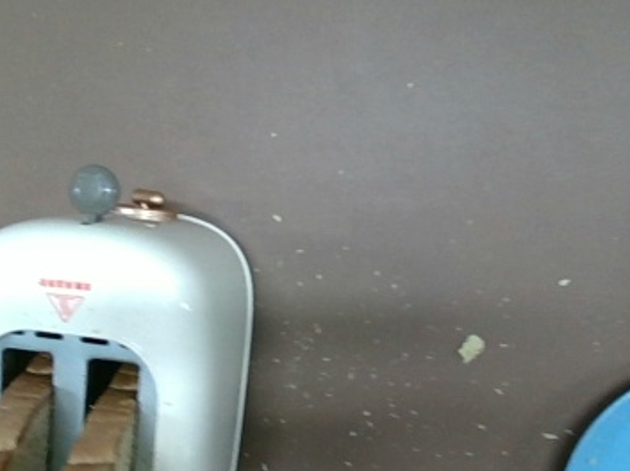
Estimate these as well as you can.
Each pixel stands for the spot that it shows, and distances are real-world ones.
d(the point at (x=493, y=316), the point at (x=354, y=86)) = 17.8 cm
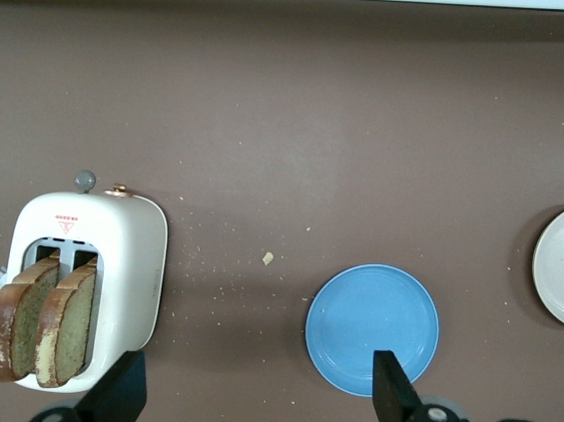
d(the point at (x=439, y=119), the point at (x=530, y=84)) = 15.3 cm
